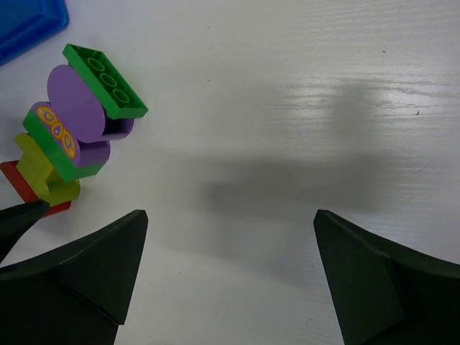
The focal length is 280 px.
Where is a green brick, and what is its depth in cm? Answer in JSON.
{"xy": [101, 77], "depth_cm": 20.8}
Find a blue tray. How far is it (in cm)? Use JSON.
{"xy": [29, 21], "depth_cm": 22.0}
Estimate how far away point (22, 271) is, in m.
0.073
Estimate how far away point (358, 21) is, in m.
0.160
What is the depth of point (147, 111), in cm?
22.3
